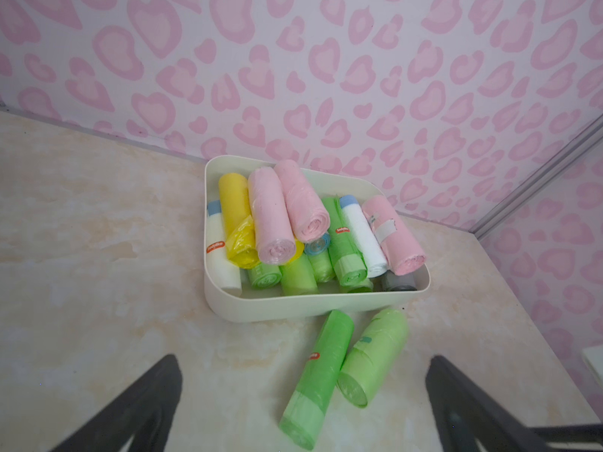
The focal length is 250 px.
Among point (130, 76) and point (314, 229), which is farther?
point (130, 76)

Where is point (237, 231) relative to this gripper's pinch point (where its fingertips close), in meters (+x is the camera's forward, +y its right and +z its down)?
(0.219, -0.080, -0.044)

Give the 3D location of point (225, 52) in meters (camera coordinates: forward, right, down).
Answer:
(0.419, -0.125, -0.269)

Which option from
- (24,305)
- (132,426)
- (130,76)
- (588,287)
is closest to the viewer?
(132,426)

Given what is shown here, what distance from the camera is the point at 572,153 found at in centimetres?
59.0

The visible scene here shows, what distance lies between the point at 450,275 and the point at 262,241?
1.568 feet

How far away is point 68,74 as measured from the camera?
0.418m

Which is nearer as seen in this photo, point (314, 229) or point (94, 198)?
point (314, 229)

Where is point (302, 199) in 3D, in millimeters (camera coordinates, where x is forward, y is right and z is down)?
(344, 2, -34)

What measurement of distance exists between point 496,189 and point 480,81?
1.039ft

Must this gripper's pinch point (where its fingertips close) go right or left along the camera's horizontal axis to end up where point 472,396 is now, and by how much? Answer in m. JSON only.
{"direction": "right", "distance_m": 0.048}

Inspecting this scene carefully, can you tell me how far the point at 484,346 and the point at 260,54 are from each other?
636 millimetres

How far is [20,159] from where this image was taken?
0.371 metres

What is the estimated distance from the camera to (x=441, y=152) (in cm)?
58.7

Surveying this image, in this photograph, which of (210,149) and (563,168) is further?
(563,168)

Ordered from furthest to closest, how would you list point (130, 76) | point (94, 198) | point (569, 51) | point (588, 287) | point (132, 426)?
1. point (588, 287)
2. point (569, 51)
3. point (130, 76)
4. point (94, 198)
5. point (132, 426)

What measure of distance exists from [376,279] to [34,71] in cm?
64.3

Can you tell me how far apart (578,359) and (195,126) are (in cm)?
93.3

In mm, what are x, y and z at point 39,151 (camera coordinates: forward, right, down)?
(391, -403, -108)

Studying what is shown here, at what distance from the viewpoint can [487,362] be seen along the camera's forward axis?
1.469 ft

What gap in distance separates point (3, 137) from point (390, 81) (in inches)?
25.06

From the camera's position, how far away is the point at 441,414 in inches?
3.35

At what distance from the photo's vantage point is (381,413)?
32.8 centimetres

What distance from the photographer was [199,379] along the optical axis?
0.922 feet

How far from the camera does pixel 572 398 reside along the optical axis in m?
0.470

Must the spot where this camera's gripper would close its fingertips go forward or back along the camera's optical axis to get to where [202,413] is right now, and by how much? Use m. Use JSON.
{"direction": "forward", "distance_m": 0.168}

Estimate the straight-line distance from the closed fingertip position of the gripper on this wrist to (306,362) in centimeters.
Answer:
26.6
